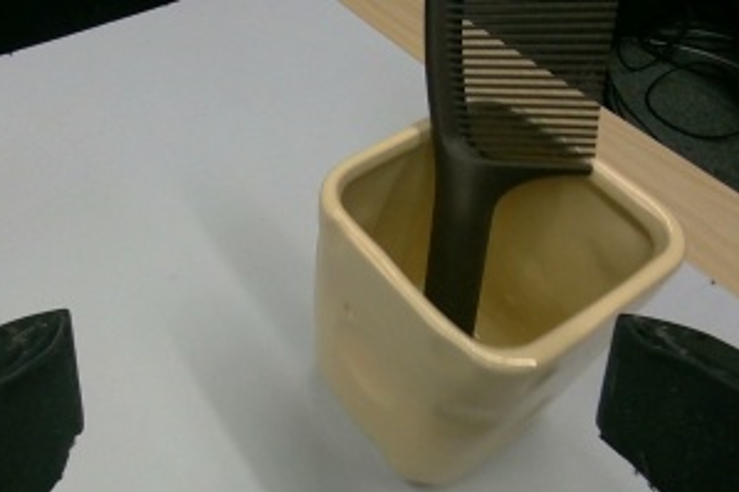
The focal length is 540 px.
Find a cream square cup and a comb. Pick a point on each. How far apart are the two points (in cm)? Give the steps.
Cream square cup: at (441, 389), depth ~ 14.3 cm
Comb: at (515, 53), depth ~ 15.4 cm
Gap in the image plane ~ 9.8 cm
Depth gap = 15.4 - 14.3 = 1.1 cm
Distance = sqrt(gap in the image plane**2 + depth gap**2) = sqrt(9.8**2 + 1.1**2) = 9.9 cm
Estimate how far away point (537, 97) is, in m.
0.16
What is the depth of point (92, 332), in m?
0.26
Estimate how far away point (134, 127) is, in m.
0.35
